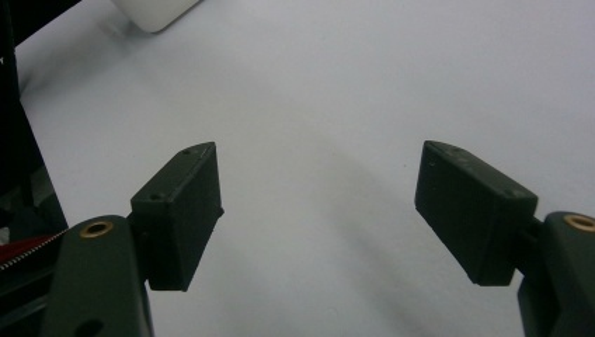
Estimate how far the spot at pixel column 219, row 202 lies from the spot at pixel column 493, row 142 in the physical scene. about 15.2 centimeters
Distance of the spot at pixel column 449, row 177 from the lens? about 8.9 centimeters
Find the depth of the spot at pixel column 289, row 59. about 25.3 centimeters
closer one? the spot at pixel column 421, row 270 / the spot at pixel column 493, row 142 the spot at pixel column 421, row 270
